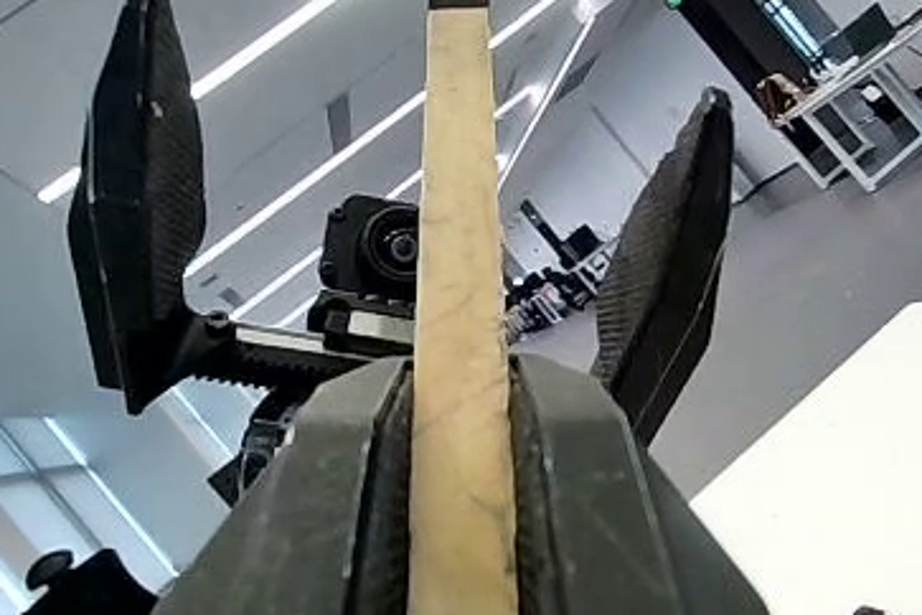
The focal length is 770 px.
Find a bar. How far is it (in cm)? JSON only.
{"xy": [455, 235], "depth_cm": 10.5}
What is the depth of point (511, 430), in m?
0.086
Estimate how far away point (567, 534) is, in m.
0.063
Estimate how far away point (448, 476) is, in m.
0.083
